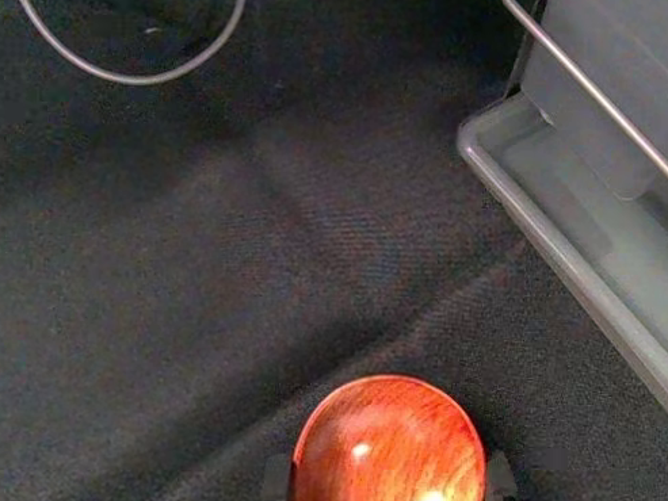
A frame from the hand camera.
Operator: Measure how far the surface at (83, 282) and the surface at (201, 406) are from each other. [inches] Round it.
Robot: 3 in
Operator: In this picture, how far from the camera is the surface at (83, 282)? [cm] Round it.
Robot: 23 cm
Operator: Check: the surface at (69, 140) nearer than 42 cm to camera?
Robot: Yes
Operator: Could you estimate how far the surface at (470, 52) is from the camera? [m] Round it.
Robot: 0.26 m
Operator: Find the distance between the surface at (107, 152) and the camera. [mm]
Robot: 257 mm
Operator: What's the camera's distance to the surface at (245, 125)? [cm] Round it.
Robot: 25 cm
